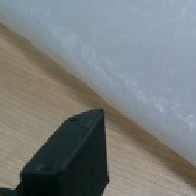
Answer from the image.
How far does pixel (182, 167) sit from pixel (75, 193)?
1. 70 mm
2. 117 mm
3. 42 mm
1.
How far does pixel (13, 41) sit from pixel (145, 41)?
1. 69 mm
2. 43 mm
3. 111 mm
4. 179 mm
1.
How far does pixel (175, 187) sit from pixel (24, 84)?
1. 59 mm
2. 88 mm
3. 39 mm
2.
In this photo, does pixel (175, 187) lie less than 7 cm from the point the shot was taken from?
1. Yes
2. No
2.
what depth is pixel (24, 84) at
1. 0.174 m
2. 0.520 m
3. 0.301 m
1.
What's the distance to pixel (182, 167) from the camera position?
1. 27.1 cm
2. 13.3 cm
2.
